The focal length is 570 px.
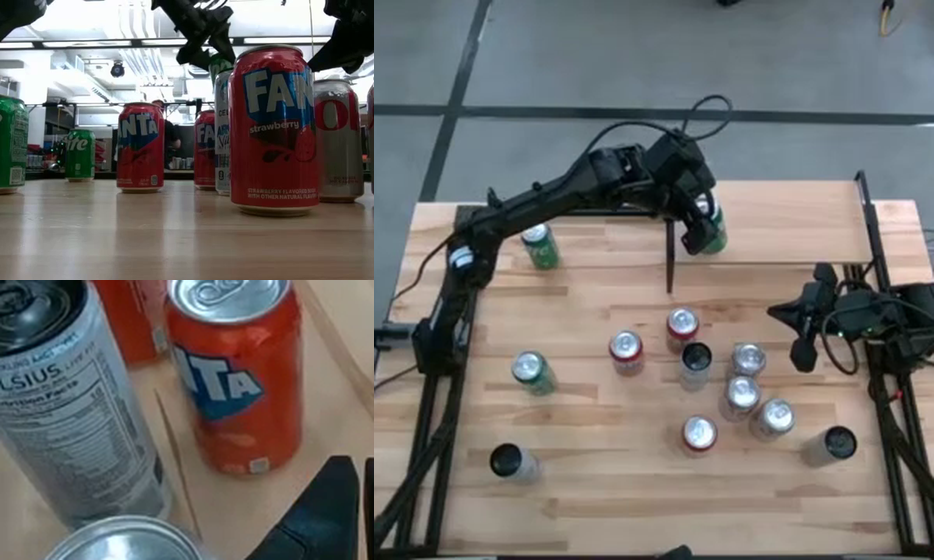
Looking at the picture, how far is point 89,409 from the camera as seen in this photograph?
0.227 metres

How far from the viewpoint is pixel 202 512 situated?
0.325 meters

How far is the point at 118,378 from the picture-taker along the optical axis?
23.4 centimetres

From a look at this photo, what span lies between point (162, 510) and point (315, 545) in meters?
0.247

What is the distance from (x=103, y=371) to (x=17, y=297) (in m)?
0.038

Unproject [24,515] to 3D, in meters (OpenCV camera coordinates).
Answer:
(-0.086, 0.052, 0.345)

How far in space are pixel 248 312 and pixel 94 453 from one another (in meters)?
0.085

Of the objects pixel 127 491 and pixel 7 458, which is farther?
pixel 7 458

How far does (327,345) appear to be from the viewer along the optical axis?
1.259 ft

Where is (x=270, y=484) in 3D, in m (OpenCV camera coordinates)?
(0.048, 0.037, 0.327)

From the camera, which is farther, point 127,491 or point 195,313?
point 127,491

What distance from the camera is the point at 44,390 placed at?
208 millimetres

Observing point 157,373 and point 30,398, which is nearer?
point 30,398

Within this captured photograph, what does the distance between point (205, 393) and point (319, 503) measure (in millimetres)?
192

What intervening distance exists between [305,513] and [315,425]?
274 mm

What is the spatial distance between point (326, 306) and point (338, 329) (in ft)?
0.082

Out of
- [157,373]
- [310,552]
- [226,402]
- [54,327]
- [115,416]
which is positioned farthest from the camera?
[157,373]

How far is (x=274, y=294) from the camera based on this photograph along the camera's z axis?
246mm

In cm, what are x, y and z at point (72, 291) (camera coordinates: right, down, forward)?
(-3.9, -4.6, 21.2)

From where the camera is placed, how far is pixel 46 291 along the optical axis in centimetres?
21.4

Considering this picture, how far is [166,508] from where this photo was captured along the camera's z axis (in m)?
0.319

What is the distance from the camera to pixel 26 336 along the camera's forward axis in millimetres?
201

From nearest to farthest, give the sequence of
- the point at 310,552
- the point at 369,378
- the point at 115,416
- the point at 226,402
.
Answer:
the point at 310,552
the point at 115,416
the point at 226,402
the point at 369,378
